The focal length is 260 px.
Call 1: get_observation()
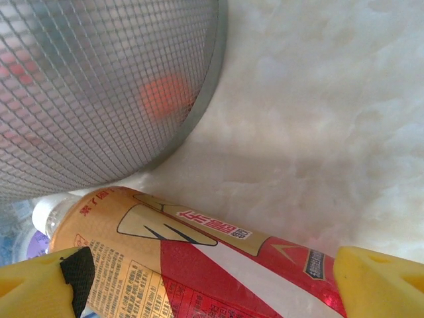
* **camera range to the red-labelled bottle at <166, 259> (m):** 0.108
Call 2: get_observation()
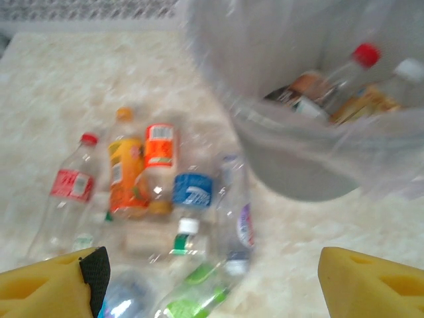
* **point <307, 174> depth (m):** 0.285
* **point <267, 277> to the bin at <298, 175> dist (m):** 0.178
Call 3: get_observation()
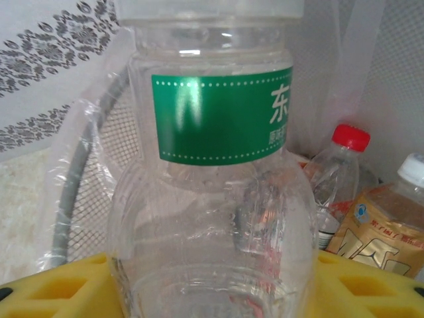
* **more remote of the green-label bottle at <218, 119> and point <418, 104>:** point <418, 104>
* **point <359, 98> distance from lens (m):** 0.208
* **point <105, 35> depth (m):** 0.327
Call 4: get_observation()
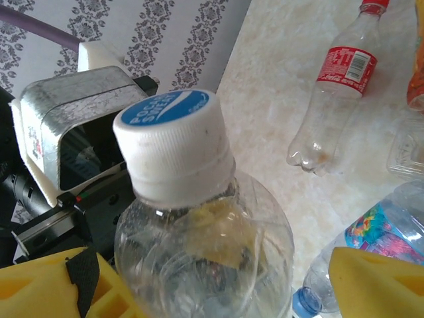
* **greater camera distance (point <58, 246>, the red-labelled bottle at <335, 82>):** red-labelled bottle at <335, 82>
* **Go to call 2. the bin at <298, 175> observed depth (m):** 0.301
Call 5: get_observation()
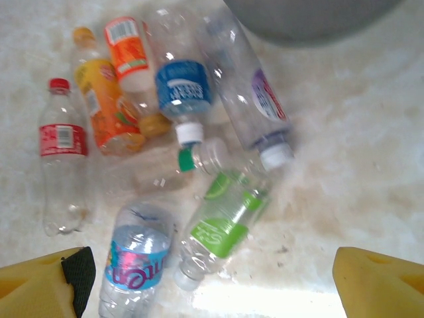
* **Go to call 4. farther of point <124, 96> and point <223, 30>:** point <223, 30>
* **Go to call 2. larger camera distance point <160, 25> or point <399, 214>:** point <160, 25>
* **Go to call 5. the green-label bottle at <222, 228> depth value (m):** 0.253
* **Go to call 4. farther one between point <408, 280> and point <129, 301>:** point <129, 301>
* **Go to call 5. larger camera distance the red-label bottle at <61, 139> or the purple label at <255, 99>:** red-label bottle
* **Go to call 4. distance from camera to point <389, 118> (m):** 0.314
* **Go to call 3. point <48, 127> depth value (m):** 0.518
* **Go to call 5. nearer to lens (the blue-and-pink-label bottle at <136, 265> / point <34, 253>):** blue-and-pink-label bottle at <136, 265>
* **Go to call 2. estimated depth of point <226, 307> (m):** 0.381
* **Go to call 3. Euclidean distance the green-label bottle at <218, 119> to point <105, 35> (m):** 0.322
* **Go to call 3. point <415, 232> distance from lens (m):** 0.189
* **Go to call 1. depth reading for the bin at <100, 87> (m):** 0.096
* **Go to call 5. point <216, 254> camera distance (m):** 0.257
